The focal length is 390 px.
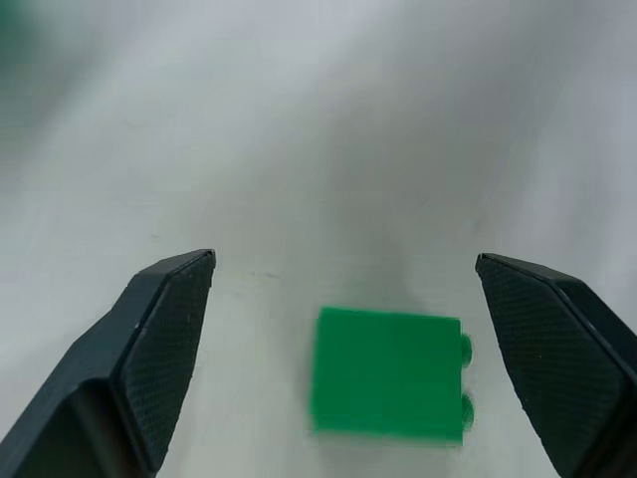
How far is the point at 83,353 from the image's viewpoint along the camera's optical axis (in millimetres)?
58

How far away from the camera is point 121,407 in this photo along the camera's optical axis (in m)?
0.06

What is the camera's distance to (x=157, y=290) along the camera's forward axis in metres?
0.07

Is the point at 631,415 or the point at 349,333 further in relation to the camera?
the point at 349,333

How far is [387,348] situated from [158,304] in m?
0.06

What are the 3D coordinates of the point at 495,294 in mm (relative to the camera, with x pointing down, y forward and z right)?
(13, 93, 42)

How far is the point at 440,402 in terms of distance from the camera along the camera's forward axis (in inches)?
3.89

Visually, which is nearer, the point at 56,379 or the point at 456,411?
the point at 56,379

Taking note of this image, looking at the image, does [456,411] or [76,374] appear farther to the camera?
[456,411]

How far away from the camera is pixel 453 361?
0.339 ft

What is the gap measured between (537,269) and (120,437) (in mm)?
83

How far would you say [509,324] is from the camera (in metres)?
0.09

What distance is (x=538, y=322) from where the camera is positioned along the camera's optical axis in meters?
0.07

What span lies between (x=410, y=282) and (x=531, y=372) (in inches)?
1.96

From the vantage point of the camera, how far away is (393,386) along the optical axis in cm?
10.2

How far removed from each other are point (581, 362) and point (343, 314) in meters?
0.06

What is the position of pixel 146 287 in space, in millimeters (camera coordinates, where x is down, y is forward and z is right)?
(9, 71, -31)

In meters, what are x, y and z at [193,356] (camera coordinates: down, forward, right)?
(0.025, 0.083, -0.026)

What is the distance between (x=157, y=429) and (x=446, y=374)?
0.231ft

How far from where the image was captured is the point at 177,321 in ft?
0.24
